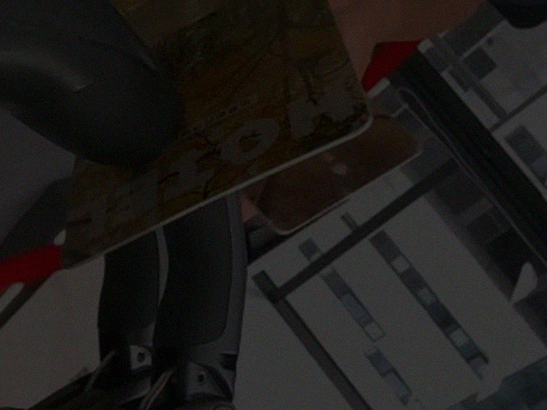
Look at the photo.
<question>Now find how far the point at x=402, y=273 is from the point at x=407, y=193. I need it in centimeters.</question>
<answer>47 centimeters</answer>
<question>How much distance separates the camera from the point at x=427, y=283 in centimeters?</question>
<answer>407 centimeters</answer>
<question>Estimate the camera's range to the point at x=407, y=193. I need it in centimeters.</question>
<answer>405 centimeters</answer>
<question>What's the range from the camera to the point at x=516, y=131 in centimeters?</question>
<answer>377 centimeters</answer>
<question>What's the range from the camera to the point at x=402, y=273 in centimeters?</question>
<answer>411 centimeters</answer>
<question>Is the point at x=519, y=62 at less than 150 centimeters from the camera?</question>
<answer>nope</answer>
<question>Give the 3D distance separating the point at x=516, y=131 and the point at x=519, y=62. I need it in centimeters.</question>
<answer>35 centimeters</answer>
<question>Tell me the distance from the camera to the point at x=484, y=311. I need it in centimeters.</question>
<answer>398 centimeters</answer>
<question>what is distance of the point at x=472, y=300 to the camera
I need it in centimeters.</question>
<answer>399 centimeters</answer>
